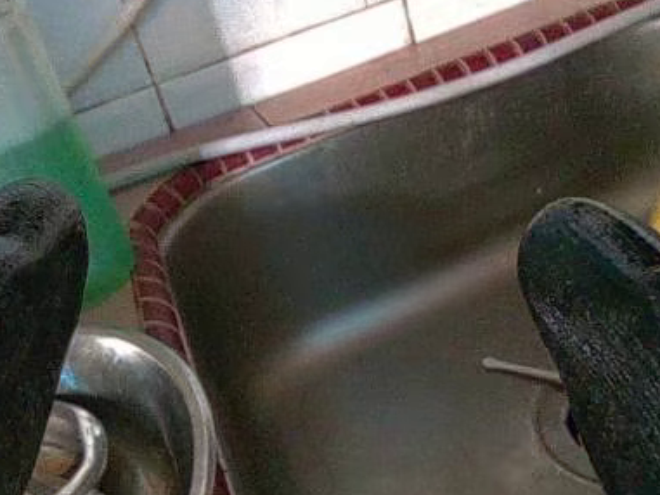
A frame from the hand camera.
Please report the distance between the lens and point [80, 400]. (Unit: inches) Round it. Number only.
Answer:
9
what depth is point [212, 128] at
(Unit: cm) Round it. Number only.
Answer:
46
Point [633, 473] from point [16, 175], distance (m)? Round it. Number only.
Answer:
0.25
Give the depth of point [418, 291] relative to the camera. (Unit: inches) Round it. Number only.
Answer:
19
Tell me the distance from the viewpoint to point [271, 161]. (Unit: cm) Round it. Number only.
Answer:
42
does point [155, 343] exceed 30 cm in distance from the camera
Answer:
no
